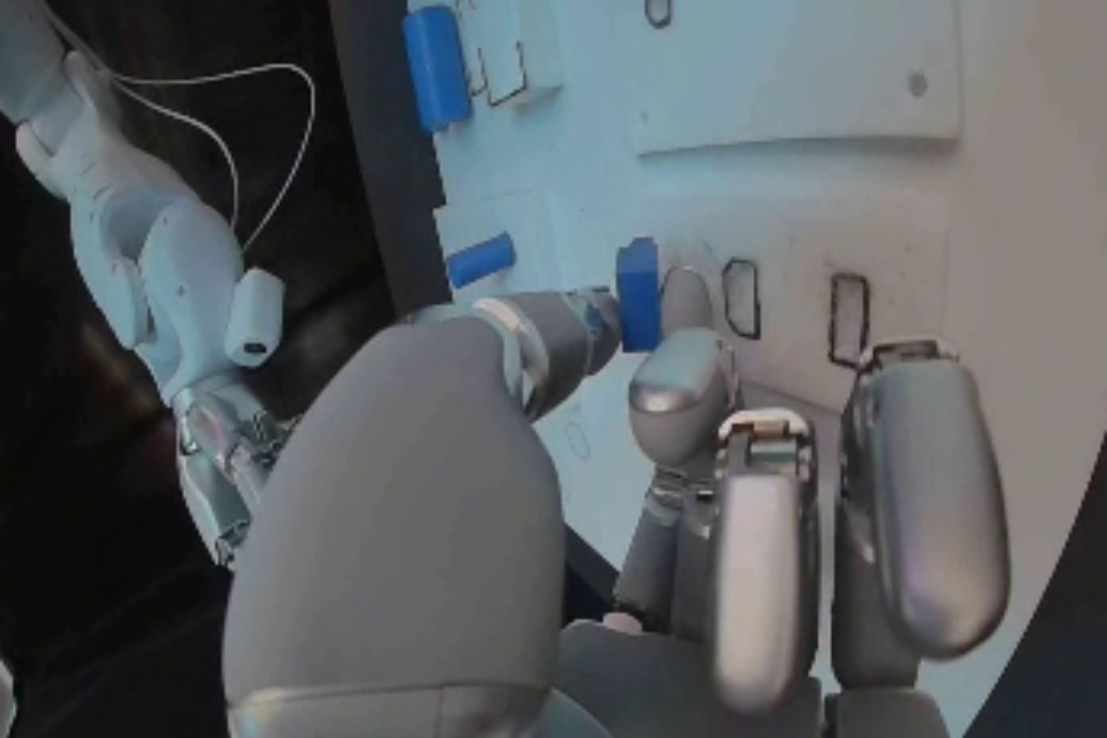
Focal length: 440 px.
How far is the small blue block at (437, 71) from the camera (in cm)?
21.8
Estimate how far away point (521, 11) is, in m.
0.161
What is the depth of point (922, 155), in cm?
8.7
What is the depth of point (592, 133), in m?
0.178
